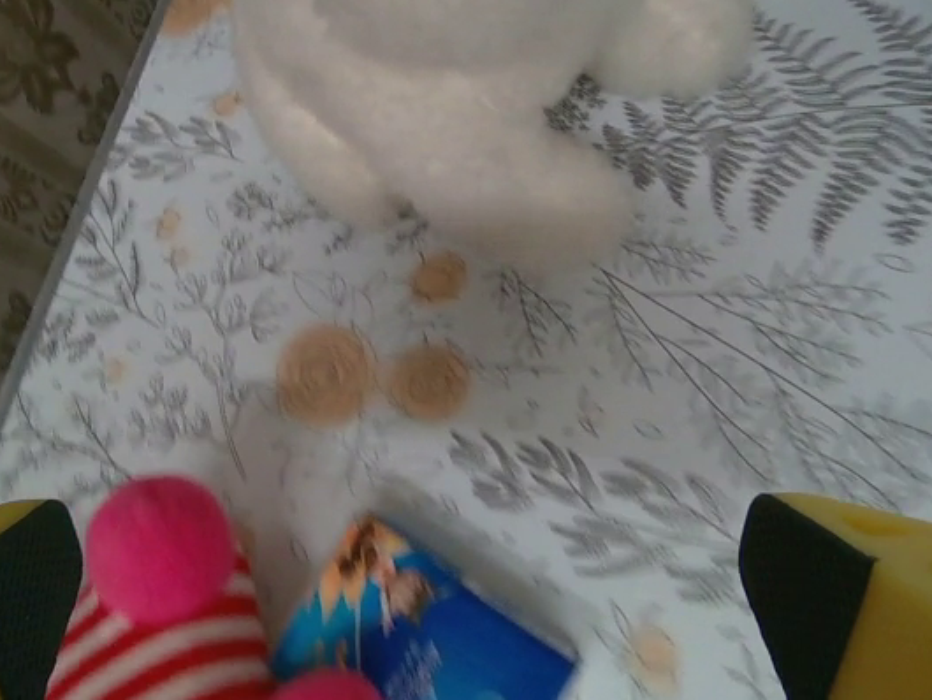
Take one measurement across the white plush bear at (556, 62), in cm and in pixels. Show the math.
Physical size: about 17.0 cm
Endpoints: (238, 62), (741, 62)
Apparent size = 741 - 238 = 503 px
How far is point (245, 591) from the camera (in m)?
0.202
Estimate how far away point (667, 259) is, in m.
0.229
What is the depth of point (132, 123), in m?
0.334
